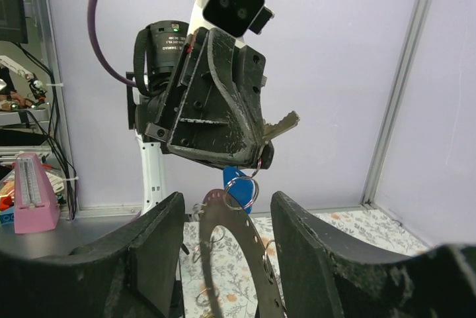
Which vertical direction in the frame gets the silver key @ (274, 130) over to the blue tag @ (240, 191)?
down
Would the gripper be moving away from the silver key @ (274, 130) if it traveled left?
Yes.
